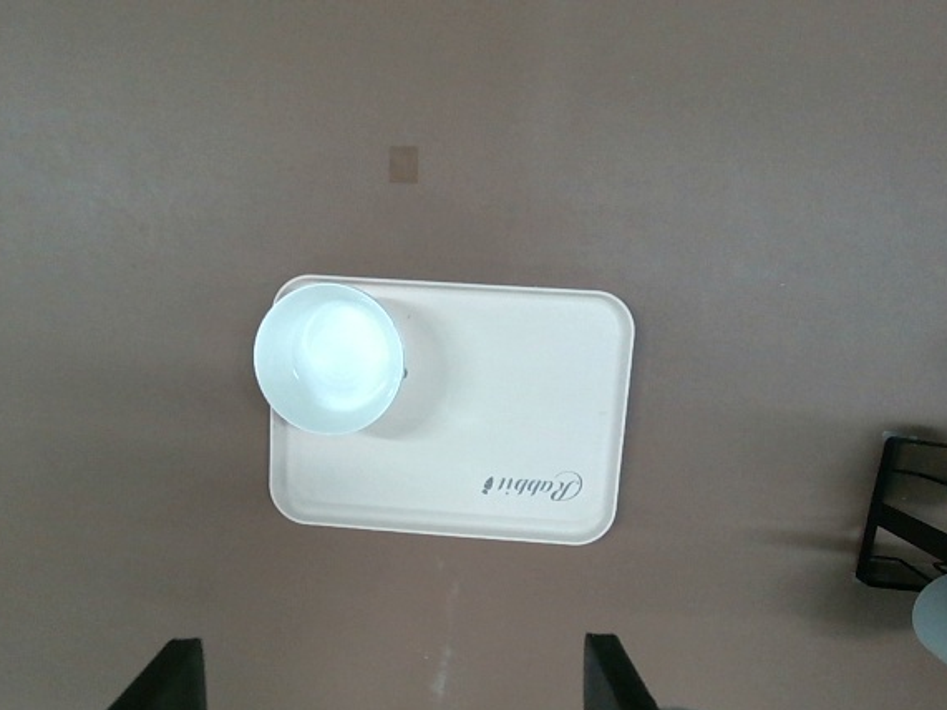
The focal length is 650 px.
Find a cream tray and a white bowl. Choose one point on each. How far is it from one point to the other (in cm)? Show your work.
Cream tray: at (566, 415), depth: about 55.5 cm
White bowl: at (327, 357), depth: about 54.3 cm
Difference across the image: about 20.9 cm
Depth difference = 55.5 - 54.3 = 1.2 cm
Total distance = sqrt(difference across the image^2 + depth difference^2) = sqrt(20.9^2 + 1.2^2) = 20.9 cm
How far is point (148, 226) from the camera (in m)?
0.56
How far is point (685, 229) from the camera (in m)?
0.53
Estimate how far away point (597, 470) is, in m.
0.56
